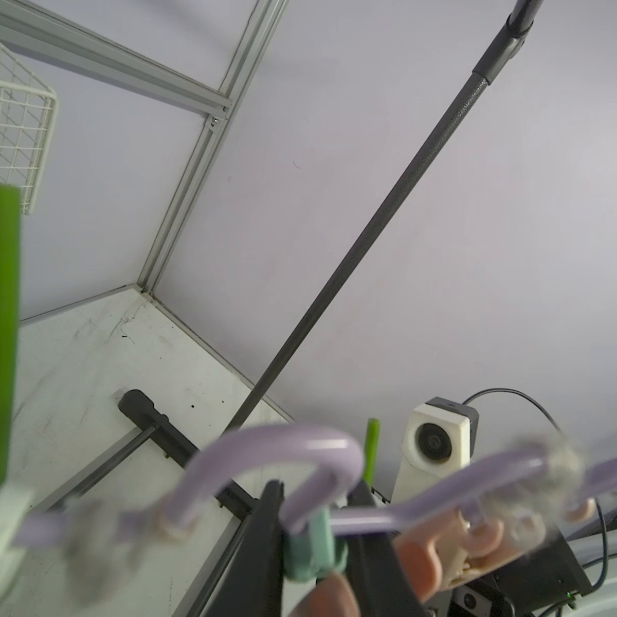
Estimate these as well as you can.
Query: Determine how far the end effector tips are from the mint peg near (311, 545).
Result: My estimate: 1.9 cm.
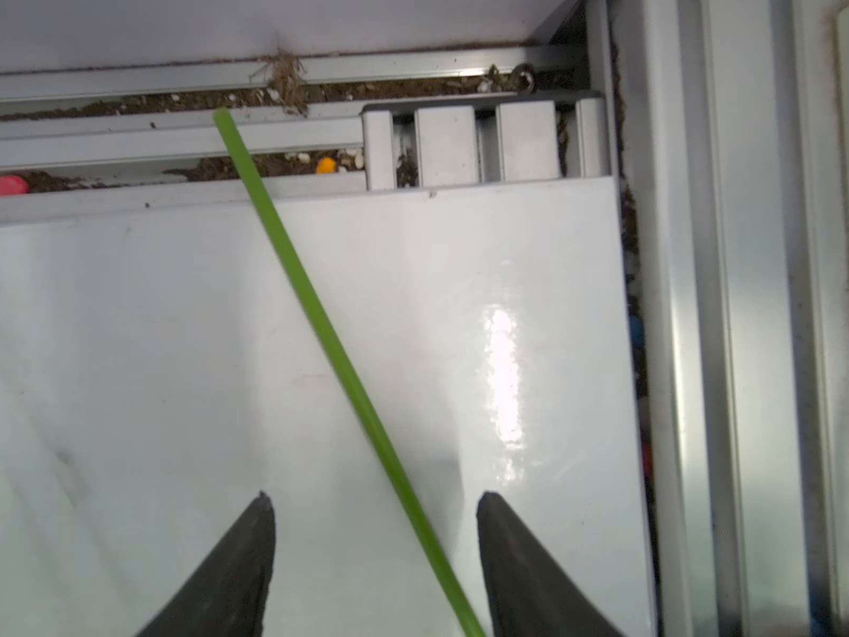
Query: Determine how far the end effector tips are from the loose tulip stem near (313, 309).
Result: My estimate: 5.6 cm.
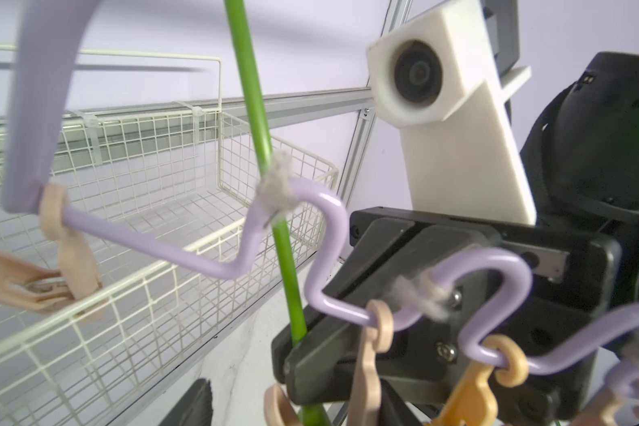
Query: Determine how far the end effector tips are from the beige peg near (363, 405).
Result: My estimate: 2.7 cm.
